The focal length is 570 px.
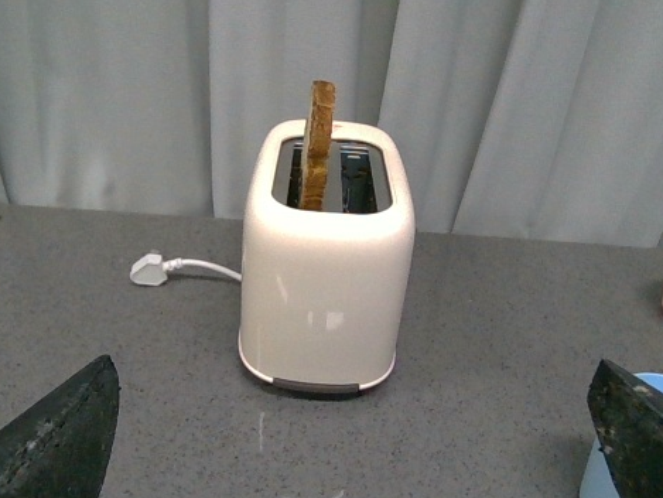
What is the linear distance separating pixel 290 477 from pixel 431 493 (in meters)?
0.102

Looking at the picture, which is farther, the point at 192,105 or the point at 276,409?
the point at 192,105

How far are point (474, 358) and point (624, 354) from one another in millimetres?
153

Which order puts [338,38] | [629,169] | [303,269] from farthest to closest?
[629,169] → [338,38] → [303,269]

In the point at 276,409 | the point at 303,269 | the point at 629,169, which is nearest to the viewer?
the point at 303,269

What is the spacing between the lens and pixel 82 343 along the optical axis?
0.500 m

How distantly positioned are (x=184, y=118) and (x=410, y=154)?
0.894 ft

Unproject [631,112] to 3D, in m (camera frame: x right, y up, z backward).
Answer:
(0.331, 0.150, -0.649)

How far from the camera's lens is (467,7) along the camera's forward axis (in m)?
0.605

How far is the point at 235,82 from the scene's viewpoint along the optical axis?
642 millimetres

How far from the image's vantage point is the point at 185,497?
1.242ft

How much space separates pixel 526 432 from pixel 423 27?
1.352ft

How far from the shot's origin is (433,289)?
2.048 ft

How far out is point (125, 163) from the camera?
698 millimetres

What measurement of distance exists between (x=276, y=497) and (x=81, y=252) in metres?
0.387

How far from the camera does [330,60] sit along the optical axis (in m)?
0.630

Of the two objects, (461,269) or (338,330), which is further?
(461,269)

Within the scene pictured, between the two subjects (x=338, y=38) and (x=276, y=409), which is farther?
(x=338, y=38)

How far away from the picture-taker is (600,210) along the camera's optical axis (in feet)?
2.343

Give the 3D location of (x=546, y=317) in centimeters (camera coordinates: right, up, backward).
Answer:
(22.4, -7.2, -60.0)

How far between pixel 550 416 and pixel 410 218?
21.4cm

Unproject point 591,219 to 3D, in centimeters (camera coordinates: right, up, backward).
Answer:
(32.3, 3.5, -72.2)

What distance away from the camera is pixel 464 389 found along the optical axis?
49.5cm
